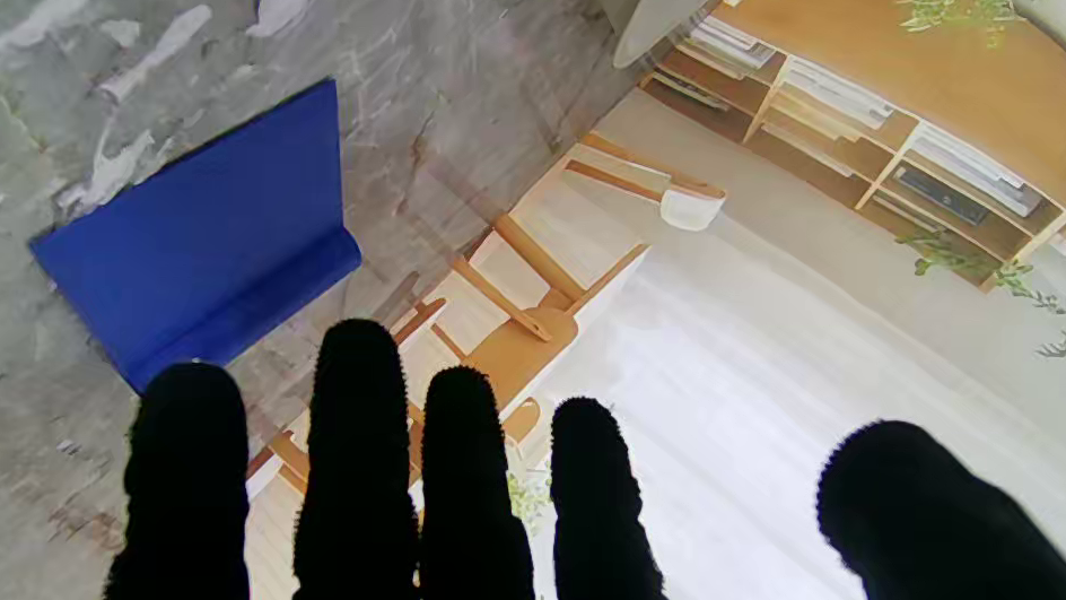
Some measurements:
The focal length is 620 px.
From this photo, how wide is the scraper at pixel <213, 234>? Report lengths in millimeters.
about 111 millimeters
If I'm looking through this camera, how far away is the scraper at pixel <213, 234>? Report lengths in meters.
about 0.224 meters
